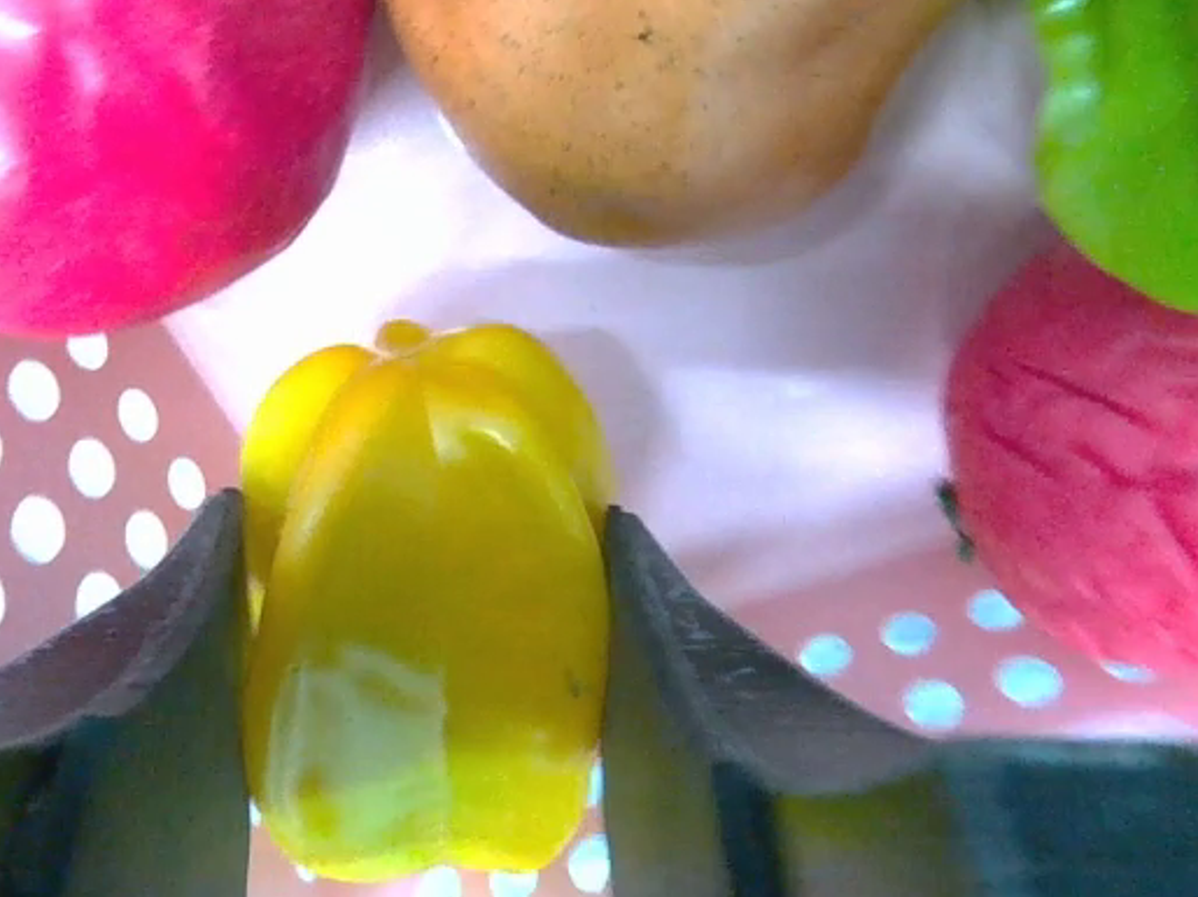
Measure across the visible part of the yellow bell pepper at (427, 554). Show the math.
Actual size ≈ 7.1 cm
Edge pixels: (427, 329), (427, 867)
Size in pixels = 867 - 329 = 538 px
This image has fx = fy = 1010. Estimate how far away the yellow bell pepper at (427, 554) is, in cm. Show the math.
Distance = focal length · actual size / size in pixels = 1010 · 7.1 / 538 = 13.3 cm
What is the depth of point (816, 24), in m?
0.096
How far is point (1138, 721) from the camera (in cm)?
14.2
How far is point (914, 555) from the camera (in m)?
0.184
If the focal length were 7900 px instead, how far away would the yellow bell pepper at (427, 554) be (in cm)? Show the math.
Distance = focal length · actual size / size in pixels = 7900 · 7.1 / 538 = 104.3 cm
